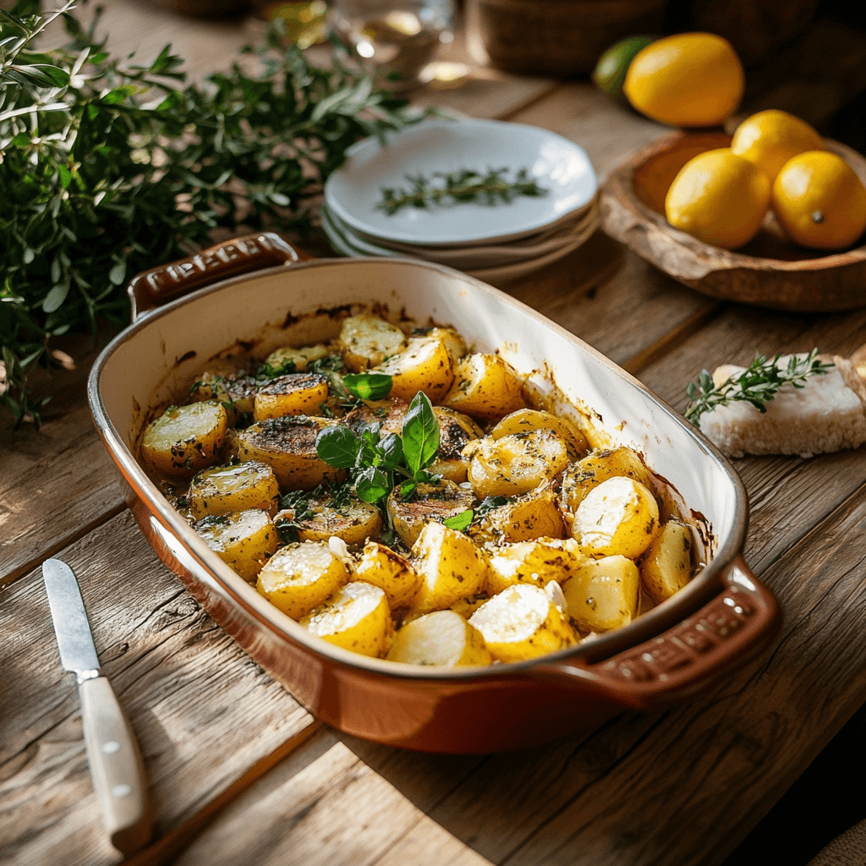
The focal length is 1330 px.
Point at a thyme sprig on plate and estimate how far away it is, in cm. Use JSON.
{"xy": [460, 189], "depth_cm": 97.3}
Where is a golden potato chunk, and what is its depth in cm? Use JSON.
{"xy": [439, 642], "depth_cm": 62.5}
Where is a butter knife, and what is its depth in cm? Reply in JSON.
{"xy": [100, 718], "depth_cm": 61.9}
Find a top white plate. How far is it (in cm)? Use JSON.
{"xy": [457, 156], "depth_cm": 102.2}
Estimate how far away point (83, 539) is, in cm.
74.8
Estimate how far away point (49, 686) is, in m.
0.671
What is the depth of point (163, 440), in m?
0.740
